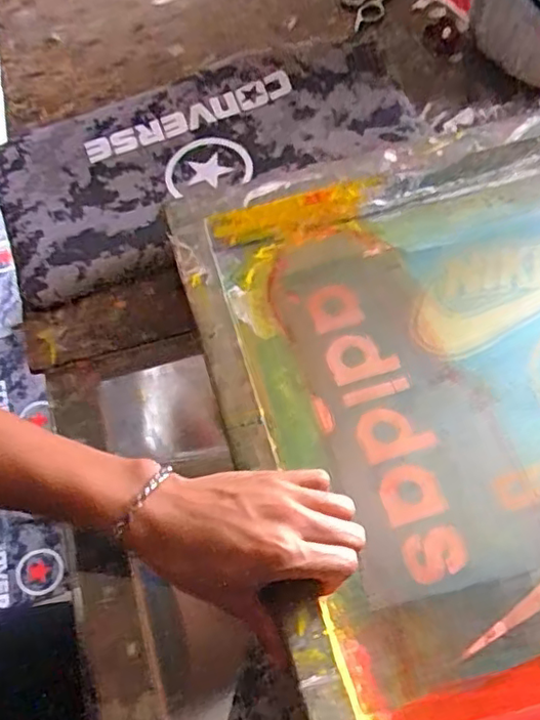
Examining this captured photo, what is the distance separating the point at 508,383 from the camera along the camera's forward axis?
1.537 feet

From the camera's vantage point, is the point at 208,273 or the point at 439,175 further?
the point at 439,175

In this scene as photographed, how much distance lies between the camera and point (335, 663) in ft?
1.119

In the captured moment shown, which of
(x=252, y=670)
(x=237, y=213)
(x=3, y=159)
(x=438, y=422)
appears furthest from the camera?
(x=3, y=159)

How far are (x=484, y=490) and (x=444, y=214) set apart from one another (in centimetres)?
24.6

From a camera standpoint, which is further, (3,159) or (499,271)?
(3,159)

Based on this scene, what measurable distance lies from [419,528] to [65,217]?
0.401 meters

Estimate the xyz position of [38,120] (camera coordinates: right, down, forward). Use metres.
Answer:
(-0.221, -0.224, 0.654)

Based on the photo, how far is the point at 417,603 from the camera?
0.390 meters

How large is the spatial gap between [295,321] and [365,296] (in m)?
0.059

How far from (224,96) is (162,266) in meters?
0.189

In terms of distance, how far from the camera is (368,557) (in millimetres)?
401

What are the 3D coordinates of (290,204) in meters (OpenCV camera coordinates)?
(0.017, -0.119, 0.529)

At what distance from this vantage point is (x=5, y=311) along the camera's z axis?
1.285 metres

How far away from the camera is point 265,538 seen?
33.6 cm

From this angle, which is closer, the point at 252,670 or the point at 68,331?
the point at 252,670

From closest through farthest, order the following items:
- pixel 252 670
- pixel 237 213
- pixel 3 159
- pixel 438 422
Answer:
pixel 252 670 < pixel 438 422 < pixel 237 213 < pixel 3 159

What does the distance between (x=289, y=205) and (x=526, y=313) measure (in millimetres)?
202

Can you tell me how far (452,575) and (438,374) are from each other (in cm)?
15.1

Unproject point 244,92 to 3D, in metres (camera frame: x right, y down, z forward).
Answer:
(-0.023, -0.243, 0.637)

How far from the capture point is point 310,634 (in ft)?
1.146

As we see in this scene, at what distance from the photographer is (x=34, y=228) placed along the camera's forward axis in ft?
1.930

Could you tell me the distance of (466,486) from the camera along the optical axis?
16.84 inches
